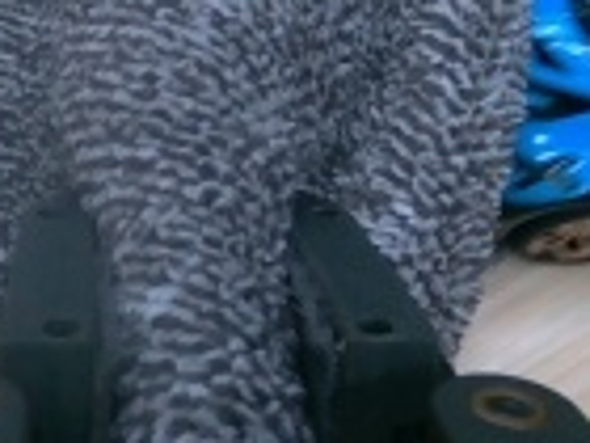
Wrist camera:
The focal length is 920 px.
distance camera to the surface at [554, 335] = 6.0 inches.
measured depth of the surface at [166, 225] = 3.2 inches.
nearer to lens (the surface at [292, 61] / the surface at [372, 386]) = The surface at [372, 386].
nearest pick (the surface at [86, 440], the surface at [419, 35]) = The surface at [86, 440].
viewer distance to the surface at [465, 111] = 4.0 inches.
